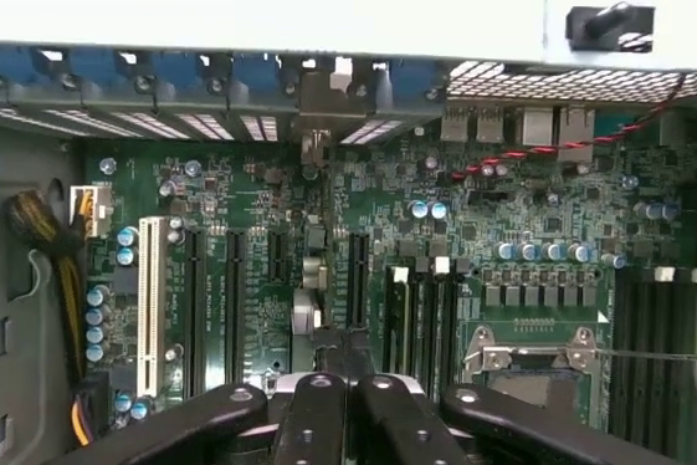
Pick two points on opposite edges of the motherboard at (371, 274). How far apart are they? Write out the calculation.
Physical span ~ 27.7 cm
Opposite edges: (87, 274), (619, 274)
Span in pixels = 619 - 87 = 532 px
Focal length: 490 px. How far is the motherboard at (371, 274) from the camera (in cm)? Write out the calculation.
Depth = focal length * physical span / span in pixels = 490 * 27.7 / 532 = 25.5 cm
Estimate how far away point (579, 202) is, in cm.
25.7
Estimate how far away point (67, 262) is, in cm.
22.1
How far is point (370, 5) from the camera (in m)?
0.098
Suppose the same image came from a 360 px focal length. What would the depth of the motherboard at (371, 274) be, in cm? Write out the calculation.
Depth = focal length * physical span / span in pixels = 360 * 27.7 / 532 = 18.7 cm
